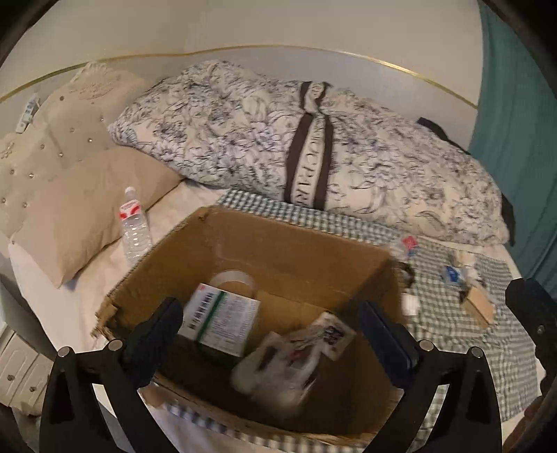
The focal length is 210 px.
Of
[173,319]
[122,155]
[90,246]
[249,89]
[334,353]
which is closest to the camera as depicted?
[173,319]

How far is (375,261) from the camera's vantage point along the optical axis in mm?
260

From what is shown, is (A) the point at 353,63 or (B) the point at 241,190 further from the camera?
(A) the point at 353,63

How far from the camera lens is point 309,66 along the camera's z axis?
3.131 ft

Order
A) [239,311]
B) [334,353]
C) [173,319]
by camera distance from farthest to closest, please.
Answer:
[334,353]
[239,311]
[173,319]

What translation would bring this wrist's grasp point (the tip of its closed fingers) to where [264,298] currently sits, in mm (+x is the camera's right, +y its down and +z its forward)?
(-9, 64, 216)

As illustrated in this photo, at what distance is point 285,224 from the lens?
273mm

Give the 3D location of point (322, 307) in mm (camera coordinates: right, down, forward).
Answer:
(87, 113, 334)

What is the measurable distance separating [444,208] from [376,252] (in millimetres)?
472

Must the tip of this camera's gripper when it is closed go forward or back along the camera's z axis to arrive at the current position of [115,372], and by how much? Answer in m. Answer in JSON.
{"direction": "back", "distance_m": 0.084}

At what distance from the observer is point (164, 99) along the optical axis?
58.5 centimetres

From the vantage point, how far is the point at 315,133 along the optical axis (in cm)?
53.7

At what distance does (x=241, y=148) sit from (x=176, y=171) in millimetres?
216

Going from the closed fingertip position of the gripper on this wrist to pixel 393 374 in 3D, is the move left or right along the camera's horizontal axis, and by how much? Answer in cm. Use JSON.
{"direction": "right", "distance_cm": 4.8}

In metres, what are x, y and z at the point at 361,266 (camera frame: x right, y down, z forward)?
(0.124, 0.037, 0.270)

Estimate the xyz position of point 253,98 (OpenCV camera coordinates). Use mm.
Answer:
(-52, -431, 555)

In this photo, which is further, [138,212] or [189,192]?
[189,192]

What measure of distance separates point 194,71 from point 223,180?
63.2cm

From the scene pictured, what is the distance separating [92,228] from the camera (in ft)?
1.125

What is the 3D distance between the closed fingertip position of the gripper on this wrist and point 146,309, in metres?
0.163

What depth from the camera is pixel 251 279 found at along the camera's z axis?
0.346 metres

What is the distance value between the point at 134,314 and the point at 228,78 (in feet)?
2.652

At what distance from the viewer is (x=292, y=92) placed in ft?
2.337

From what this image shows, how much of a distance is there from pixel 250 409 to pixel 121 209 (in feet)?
1.517

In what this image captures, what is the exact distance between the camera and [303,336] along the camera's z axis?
28.8 cm

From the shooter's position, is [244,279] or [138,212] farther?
[138,212]

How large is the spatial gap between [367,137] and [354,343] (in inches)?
23.42
